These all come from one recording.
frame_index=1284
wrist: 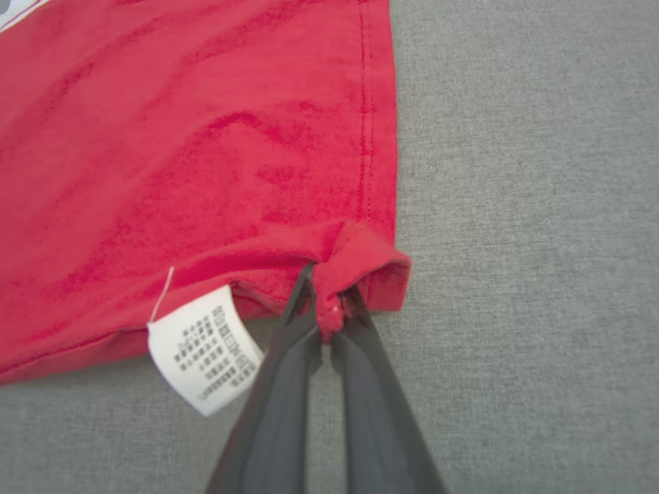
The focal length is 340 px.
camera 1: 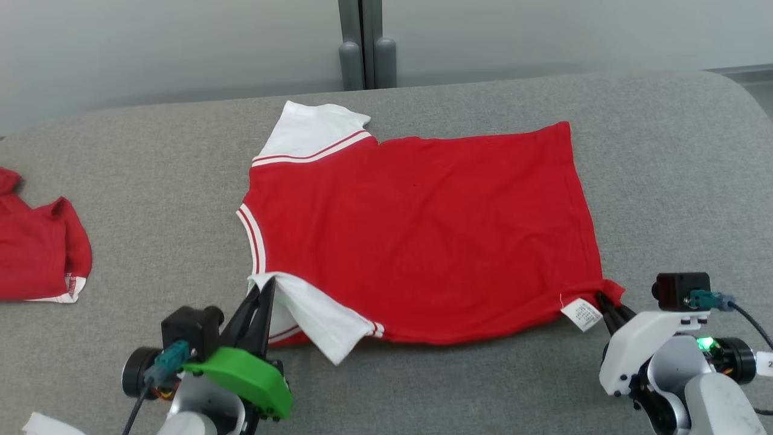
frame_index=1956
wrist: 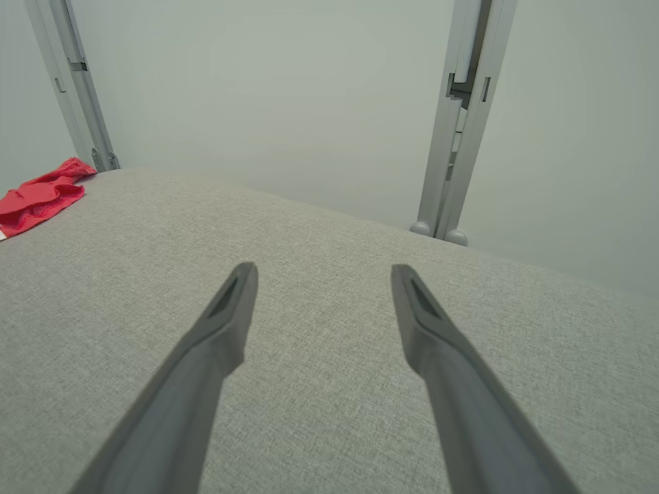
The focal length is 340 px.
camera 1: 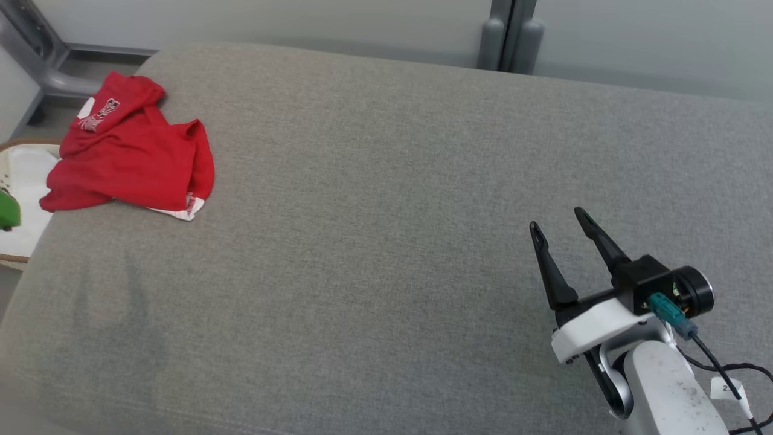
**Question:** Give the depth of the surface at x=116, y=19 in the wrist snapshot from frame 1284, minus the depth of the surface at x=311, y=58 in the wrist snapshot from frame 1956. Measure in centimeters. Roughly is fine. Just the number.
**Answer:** -39

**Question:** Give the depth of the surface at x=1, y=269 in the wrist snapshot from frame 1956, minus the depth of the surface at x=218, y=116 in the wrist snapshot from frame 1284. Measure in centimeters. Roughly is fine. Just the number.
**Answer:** 12

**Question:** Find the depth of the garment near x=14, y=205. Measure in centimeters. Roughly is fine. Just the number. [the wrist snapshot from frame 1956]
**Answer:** 37

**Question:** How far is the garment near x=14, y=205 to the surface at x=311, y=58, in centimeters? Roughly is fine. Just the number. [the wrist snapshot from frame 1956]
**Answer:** 52

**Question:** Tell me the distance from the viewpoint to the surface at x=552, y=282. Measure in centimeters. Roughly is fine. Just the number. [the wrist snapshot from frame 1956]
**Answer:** 32

